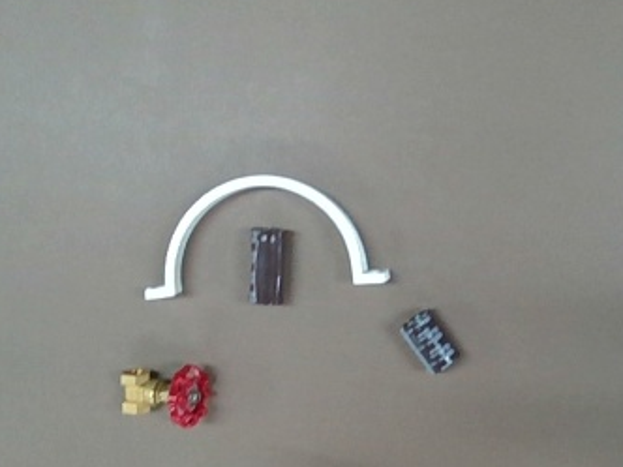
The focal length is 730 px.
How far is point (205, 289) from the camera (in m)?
0.615
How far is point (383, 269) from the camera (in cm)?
60.3
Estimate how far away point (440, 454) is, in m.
0.624
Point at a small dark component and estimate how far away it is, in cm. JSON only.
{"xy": [423, 332], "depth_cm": 58.1}
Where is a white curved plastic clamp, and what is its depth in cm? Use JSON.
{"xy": [259, 182], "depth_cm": 58.2}
